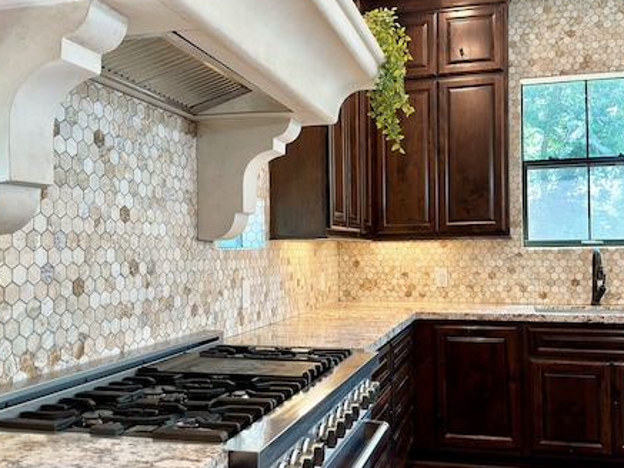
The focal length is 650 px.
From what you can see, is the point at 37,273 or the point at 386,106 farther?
the point at 386,106

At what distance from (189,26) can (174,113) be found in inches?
39.0

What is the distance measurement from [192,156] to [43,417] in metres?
1.27

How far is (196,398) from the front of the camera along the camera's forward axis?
1.54 meters

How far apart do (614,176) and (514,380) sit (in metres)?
1.58

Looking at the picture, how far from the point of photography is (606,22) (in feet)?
13.5

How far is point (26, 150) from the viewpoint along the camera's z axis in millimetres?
1301

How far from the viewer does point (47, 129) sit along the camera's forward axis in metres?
1.35

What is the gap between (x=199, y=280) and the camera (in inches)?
98.5

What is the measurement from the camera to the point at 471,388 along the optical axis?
12.2ft

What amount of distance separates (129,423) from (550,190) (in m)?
3.62

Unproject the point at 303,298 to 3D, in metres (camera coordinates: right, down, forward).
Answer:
(-0.05, 0.38, 3.77)

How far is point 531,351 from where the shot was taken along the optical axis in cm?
361

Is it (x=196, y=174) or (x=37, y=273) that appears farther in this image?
(x=196, y=174)

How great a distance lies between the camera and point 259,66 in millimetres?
1642

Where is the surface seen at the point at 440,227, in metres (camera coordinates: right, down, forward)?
(0.81, -0.04, 4.03)

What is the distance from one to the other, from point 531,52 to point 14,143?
12.3ft

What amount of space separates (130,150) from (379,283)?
8.85 feet

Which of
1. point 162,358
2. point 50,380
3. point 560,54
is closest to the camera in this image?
point 50,380

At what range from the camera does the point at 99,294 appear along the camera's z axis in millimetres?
1888

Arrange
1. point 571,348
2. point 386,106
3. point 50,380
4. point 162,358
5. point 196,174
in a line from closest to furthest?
point 50,380, point 162,358, point 196,174, point 386,106, point 571,348

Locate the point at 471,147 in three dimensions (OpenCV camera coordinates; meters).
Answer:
(0.99, -0.54, 3.97)

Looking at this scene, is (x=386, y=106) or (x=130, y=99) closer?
(x=130, y=99)
